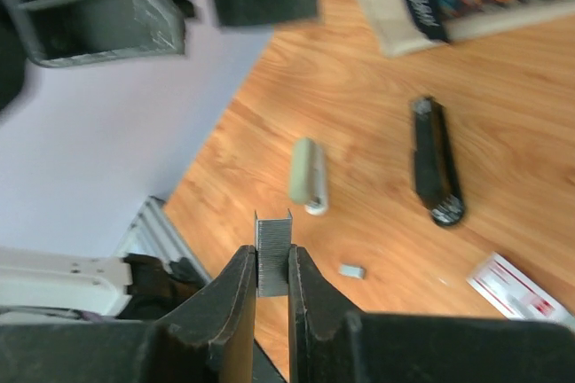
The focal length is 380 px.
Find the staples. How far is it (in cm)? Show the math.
Location: (272, 254)
Edges: (273, 219), (273, 296)
Apparent size = 296 - 219 = 77 px
Real size ≈ 2.9 cm
Distance from the camera = focal length * real size / apparent size = 380 * 2.9 / 77 = 14.3 cm
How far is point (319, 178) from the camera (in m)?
0.525
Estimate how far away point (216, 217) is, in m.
0.661
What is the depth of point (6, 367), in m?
0.032
